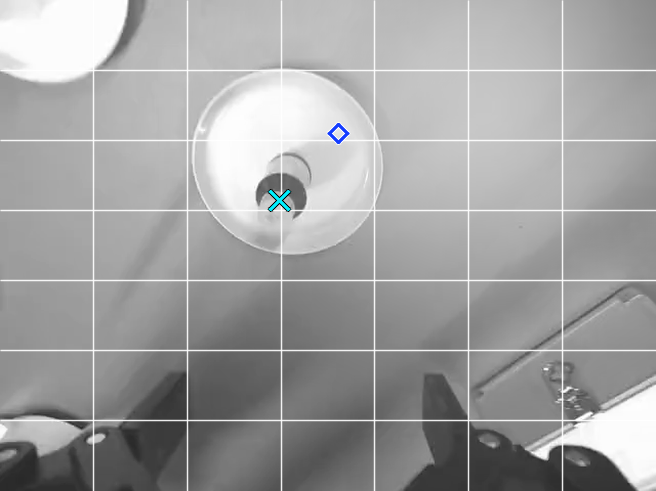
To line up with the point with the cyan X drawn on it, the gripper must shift left.
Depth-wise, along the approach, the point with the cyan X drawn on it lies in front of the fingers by 16.7 cm.
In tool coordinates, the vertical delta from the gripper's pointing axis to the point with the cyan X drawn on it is 7.0 cm up.
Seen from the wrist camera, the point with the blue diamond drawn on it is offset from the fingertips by 1.3 cm to the right.
